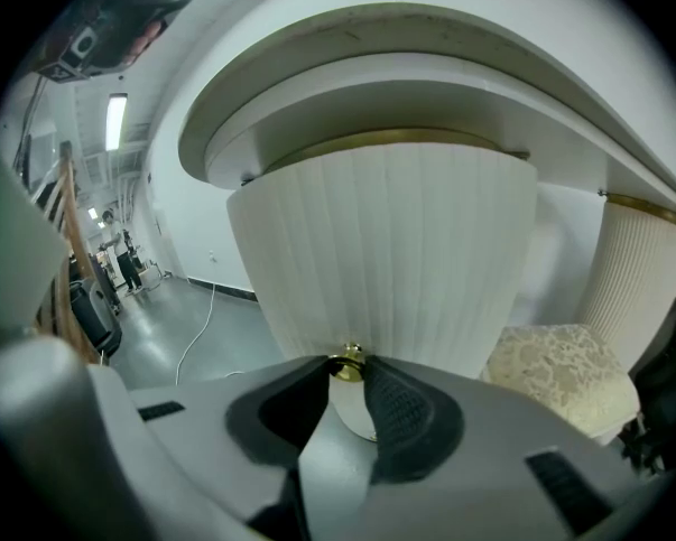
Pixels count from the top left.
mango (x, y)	Not in view
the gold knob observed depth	104 mm
